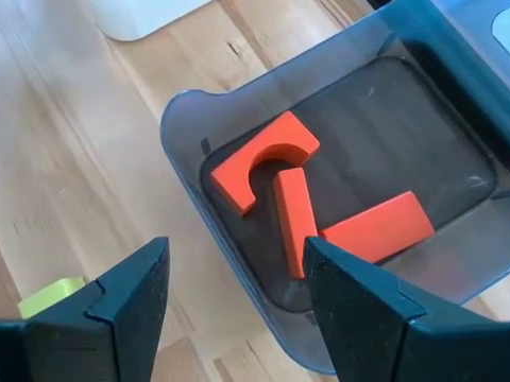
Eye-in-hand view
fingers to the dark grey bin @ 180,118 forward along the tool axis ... 7 centimeters
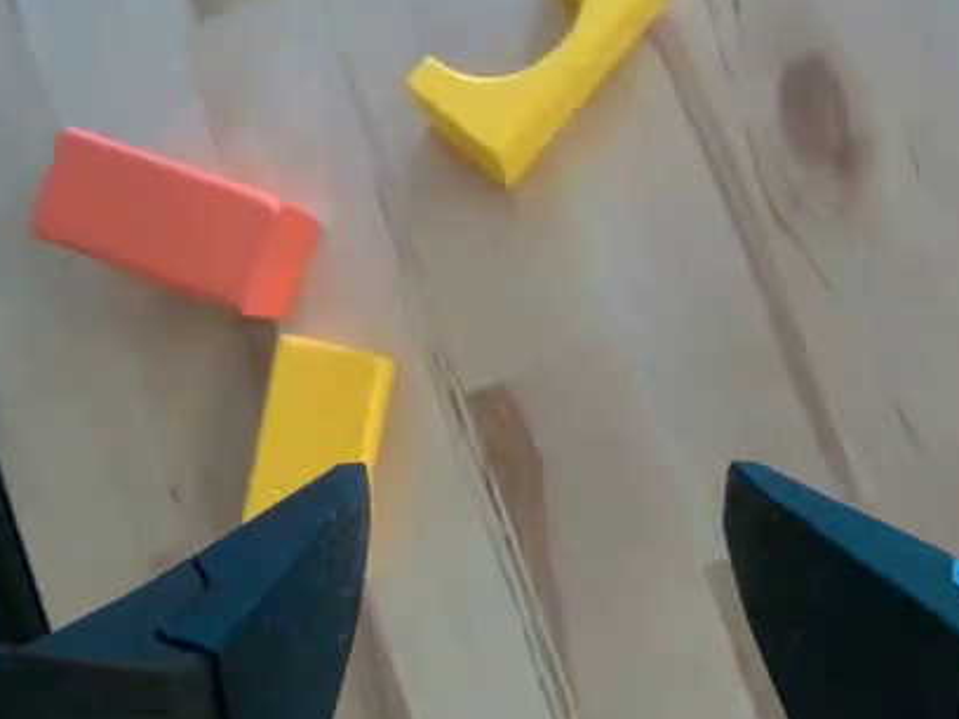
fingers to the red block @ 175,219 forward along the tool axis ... 9 centimeters
